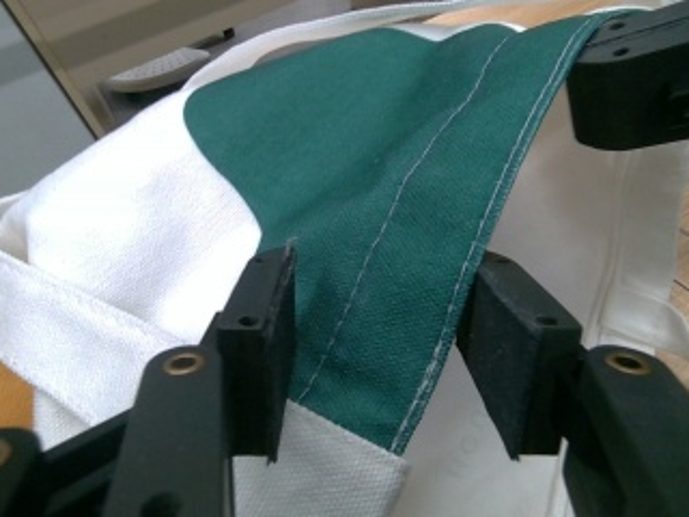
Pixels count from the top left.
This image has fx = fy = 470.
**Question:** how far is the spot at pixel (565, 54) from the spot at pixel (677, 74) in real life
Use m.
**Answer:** 0.023

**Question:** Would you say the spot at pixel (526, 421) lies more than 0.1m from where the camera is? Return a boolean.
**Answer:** False

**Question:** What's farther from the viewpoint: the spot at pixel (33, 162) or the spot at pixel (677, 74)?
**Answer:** spot at pixel (33, 162)

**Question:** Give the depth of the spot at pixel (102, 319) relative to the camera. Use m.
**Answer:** 0.088

